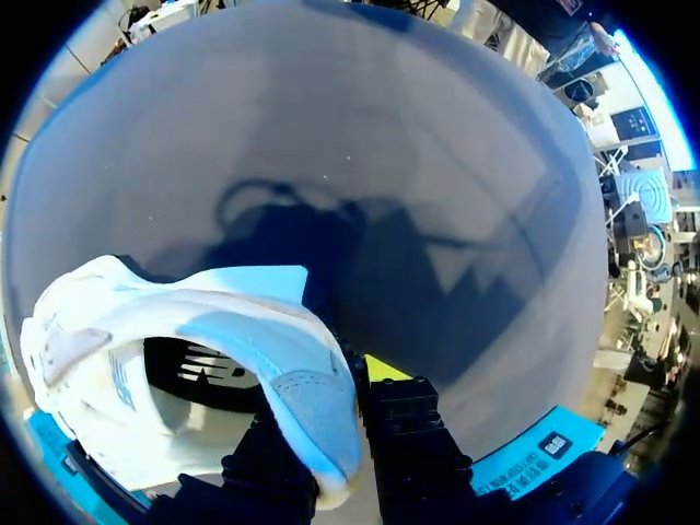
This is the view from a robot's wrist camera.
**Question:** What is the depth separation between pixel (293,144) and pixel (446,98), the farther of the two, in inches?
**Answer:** The depth offset of pixel (446,98) relative to pixel (293,144) is 1.0 inches.

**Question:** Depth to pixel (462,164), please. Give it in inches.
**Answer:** The z-distance from the camera to pixel (462,164) is 6.9 inches.

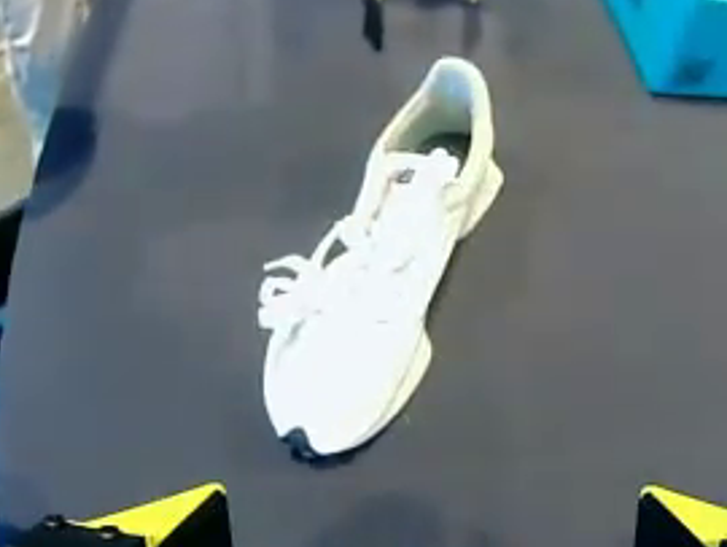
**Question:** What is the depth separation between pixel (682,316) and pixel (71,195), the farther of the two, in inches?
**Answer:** The depth offset of pixel (71,195) relative to pixel (682,316) is 3.5 inches.

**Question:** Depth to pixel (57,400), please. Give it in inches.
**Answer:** The z-distance from the camera to pixel (57,400) is 16.4 inches.

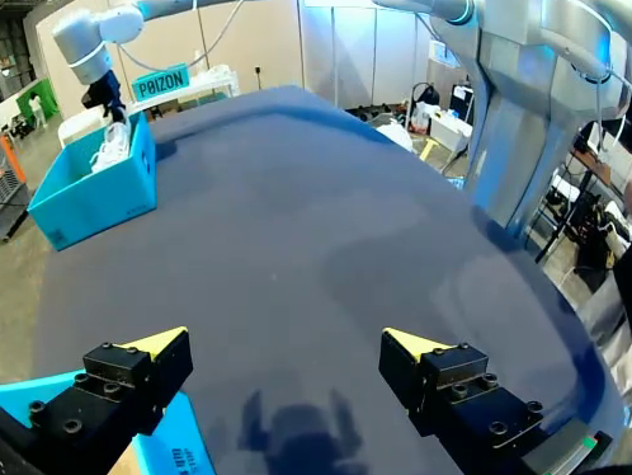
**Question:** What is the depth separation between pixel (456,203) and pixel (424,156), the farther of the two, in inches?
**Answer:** The depth offset of pixel (424,156) relative to pixel (456,203) is 64.2 inches.

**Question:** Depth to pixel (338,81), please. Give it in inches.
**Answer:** The z-distance from the camera to pixel (338,81) is 90.1 inches.

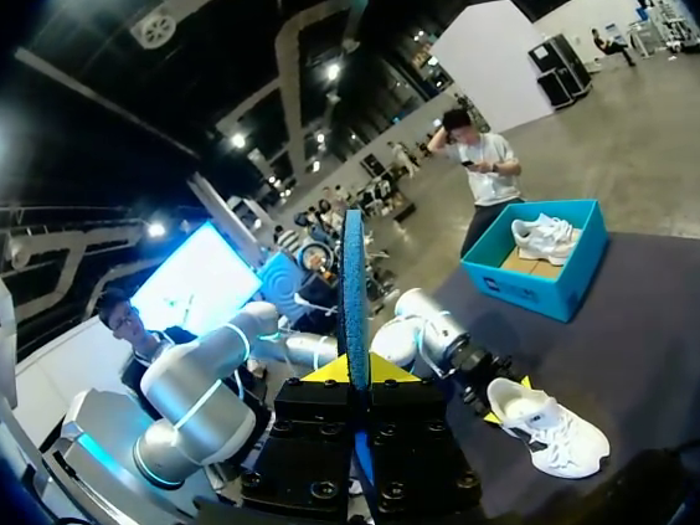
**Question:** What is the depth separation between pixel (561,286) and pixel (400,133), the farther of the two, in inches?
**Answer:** The depth offset of pixel (400,133) relative to pixel (561,286) is 240.9 inches.

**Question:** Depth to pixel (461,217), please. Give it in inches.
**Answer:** The z-distance from the camera to pixel (461,217) is 131.1 inches.

